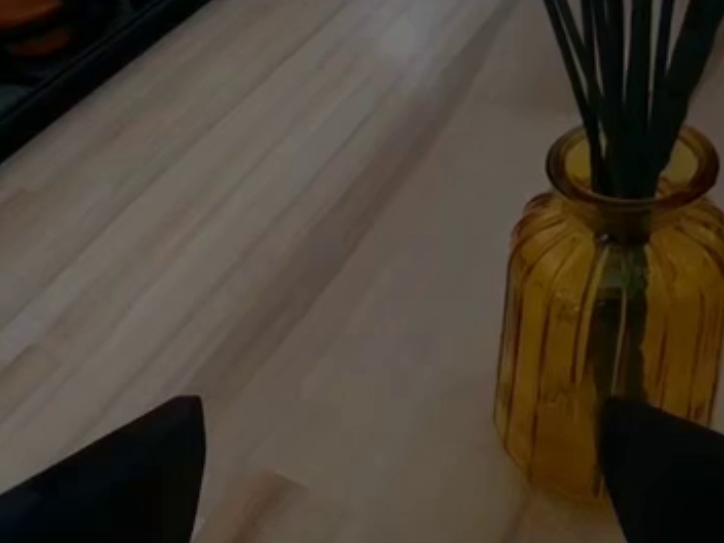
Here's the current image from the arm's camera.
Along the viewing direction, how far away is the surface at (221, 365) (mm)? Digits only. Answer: 282
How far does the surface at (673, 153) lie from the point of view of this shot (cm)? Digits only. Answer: 15.6
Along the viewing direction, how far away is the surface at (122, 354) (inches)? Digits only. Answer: 11.7
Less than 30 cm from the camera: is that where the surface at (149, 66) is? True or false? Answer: false
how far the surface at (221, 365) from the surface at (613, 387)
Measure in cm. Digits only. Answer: 16.5
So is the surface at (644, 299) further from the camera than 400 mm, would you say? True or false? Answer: false
